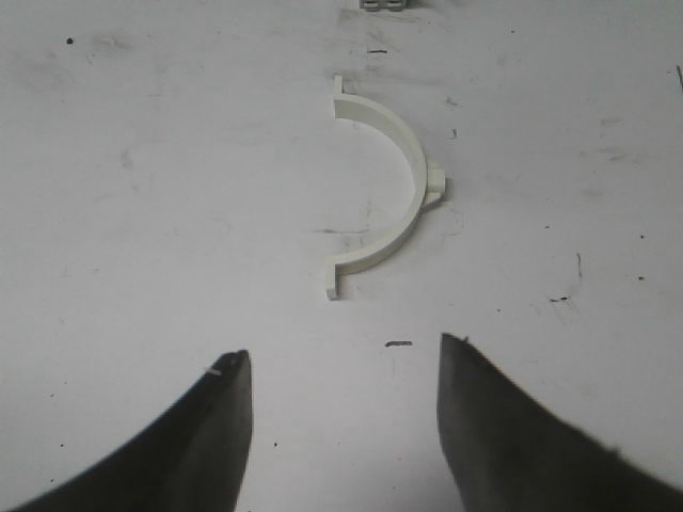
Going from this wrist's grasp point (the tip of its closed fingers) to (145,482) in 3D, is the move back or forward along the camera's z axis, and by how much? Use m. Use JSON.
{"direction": "back", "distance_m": 0.049}

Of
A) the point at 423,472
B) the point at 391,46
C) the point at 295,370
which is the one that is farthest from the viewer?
the point at 391,46

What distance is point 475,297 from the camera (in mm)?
315

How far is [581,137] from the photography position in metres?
0.354

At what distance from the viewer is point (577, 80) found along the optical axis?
372 mm

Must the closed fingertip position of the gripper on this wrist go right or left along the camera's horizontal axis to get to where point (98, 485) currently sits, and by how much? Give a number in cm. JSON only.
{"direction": "left", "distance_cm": 3.3}

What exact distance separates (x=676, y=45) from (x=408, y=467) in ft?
1.138

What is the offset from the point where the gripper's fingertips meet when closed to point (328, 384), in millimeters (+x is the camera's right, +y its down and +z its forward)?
(-9, 48, 184)

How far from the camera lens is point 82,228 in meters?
0.347

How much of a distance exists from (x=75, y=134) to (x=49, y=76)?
0.062 m

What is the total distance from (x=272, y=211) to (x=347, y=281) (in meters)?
0.069

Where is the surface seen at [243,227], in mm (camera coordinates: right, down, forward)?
(-61, -10, 341)

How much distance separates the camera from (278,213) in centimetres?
34.4

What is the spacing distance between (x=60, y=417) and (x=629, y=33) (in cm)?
45.5

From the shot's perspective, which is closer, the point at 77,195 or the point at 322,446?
the point at 322,446

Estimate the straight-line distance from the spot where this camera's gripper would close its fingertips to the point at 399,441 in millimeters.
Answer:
189

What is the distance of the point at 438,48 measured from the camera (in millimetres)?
390

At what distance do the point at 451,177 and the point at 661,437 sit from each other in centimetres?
18.8

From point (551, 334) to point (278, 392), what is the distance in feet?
0.526

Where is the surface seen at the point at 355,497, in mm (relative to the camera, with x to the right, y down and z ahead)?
(9, 133, 278)

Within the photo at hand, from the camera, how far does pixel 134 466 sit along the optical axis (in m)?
0.072

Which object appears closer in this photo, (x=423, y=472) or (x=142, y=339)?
(x=423, y=472)

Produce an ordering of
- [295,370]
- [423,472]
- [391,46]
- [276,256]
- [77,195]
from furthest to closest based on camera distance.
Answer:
[391,46] → [77,195] → [276,256] → [295,370] → [423,472]

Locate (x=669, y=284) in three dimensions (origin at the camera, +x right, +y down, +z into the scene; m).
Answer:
(0.196, 0.024, 0.313)

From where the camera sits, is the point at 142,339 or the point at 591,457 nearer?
the point at 591,457

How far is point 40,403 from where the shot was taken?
30.5cm

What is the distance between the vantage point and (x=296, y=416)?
0.295 meters
